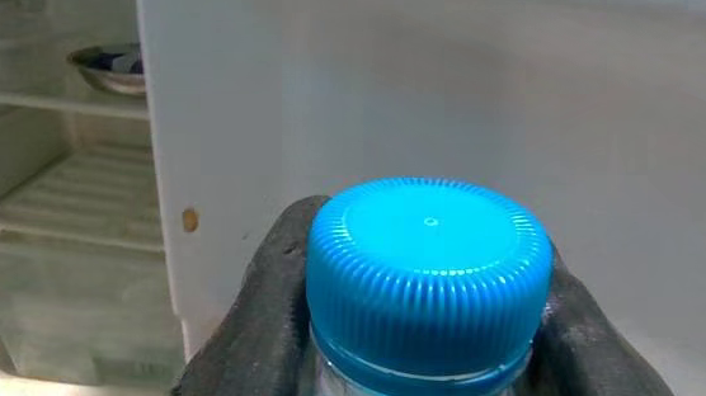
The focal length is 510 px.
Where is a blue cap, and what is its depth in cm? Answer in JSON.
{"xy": [429, 270], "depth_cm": 5.9}
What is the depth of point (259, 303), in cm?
6.6
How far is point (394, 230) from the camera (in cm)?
6.7
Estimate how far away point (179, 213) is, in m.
0.276
